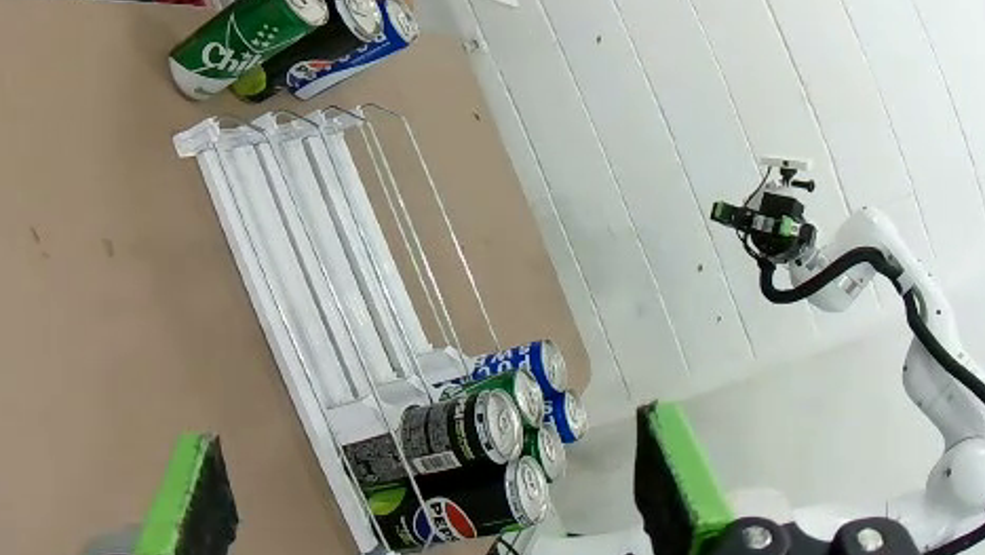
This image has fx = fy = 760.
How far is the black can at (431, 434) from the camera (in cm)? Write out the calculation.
Physical size ≈ 4.8 cm
Endpoints: (427, 407), (438, 471)
Size in the image = sqrt((438 - 427)^2 + (471 - 407)^2) = 65 px
Depth = focal length * physical size / size in the image = 760 * 4.8 / 65 = 56.1 cm
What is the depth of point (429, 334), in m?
0.793
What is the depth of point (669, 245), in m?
2.065
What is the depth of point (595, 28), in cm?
206.5
